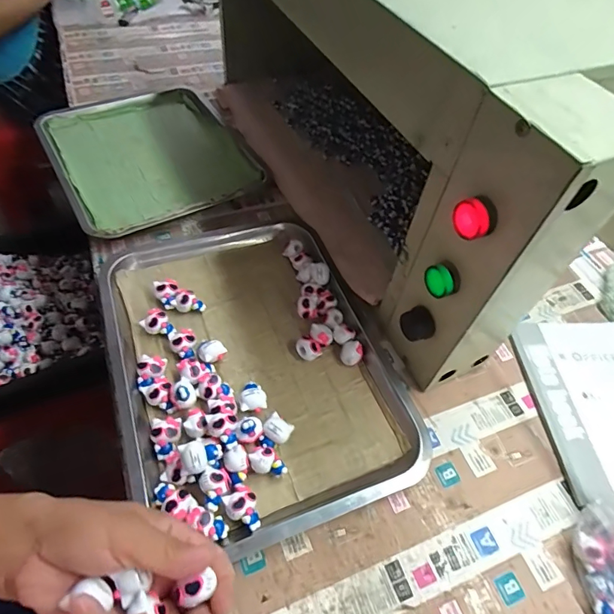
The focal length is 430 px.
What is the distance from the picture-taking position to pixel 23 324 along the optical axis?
24.68 inches

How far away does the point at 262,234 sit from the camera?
54.7 centimetres

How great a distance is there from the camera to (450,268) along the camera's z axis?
0.340 meters

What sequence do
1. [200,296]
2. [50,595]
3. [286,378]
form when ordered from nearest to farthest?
[50,595]
[286,378]
[200,296]

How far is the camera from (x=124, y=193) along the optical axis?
0.586 metres

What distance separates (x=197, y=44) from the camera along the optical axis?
35.89 inches

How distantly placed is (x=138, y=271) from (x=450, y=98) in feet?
1.216

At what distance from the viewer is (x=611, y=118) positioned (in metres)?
0.252

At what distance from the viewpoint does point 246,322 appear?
48.0cm

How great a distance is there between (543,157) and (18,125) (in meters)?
1.184

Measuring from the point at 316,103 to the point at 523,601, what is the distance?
0.696m

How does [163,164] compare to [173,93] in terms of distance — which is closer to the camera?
[163,164]

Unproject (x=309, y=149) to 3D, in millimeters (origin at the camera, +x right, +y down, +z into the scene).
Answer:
(3, -248, 675)

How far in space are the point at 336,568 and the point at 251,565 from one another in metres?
0.069

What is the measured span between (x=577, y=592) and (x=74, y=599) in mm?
381

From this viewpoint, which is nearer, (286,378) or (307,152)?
(286,378)

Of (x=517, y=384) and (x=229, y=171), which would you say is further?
(x=229, y=171)

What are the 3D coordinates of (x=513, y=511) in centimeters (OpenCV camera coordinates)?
(18.6, 18.4, 38.6)

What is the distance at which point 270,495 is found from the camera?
0.371 meters

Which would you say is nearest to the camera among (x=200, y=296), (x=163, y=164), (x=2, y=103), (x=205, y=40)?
(x=200, y=296)

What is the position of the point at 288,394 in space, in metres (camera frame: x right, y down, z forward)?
(-0.019, 0.088, 0.429)

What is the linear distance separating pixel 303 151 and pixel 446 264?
407 millimetres

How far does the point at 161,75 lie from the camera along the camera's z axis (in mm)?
810
